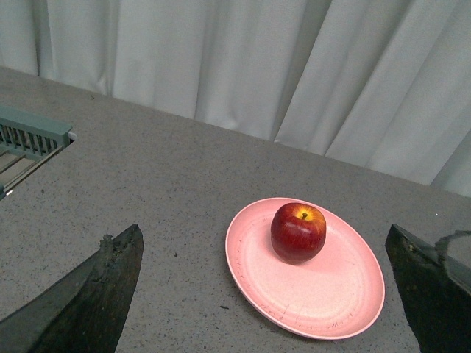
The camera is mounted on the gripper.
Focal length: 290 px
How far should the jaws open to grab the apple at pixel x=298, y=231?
0.072 m

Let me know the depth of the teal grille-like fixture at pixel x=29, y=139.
0.575 m

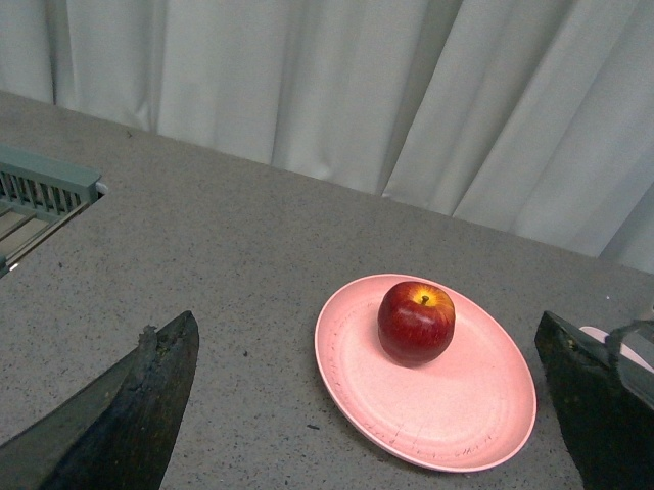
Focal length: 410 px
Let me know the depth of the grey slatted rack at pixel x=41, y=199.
0.585 m

